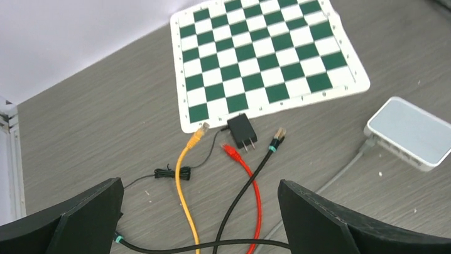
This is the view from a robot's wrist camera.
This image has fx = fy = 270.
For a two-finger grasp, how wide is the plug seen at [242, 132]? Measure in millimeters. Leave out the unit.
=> 35
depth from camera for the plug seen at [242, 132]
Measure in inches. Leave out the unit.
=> 17.6
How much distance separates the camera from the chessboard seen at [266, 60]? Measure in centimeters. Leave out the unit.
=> 52.2
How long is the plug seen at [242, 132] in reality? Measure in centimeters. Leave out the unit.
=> 5.2
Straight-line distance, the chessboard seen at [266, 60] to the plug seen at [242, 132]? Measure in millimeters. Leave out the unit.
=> 172
